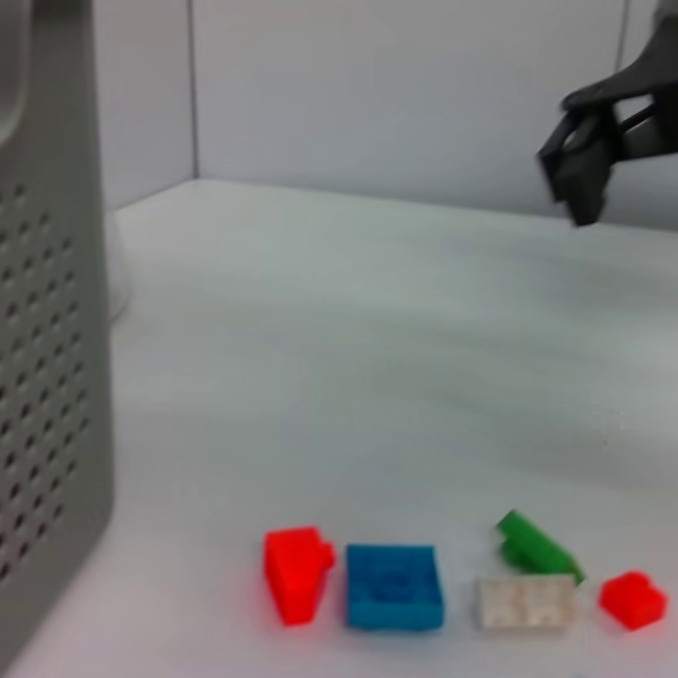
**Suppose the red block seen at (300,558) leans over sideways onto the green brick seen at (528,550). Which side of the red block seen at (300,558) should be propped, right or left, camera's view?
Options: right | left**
right

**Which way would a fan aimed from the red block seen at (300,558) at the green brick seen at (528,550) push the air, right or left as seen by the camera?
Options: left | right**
right

